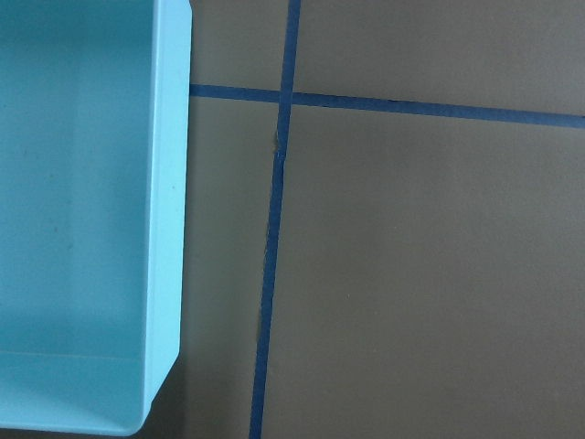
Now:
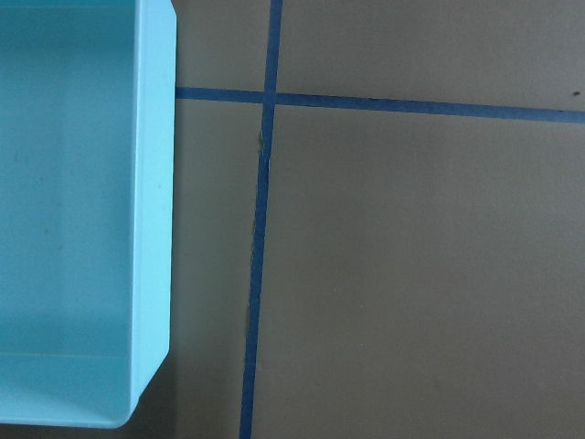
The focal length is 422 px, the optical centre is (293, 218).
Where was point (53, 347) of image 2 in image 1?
[61, 348]
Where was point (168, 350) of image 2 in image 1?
[179, 352]
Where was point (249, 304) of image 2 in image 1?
[261, 307]
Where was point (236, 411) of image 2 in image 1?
[246, 415]
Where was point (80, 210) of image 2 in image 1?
[91, 209]
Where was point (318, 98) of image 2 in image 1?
[336, 98]
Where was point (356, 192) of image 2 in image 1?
[373, 196]
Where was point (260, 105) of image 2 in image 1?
[277, 105]
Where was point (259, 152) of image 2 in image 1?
[274, 153]
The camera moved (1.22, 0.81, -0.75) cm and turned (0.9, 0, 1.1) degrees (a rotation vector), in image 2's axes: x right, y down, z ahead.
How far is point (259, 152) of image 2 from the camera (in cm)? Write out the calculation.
In image 1: (274, 153)
Lens distortion: small
Without the rotation = (274, 153) rotated by (-0.9, 0, -1.1) degrees = (273, 160)
Parallax in x = 273 - 259 = 14 px
Pixels from centre = 273 - 293 = -20 px
Depth = (focal length · move right - pixels from centre · move ahead) / parallax = (422 · 1.22 - (-20) · (-0.75)) / 14 = (514.84 - 15) / 14 = 499.84 / 14 = 35.7 cm
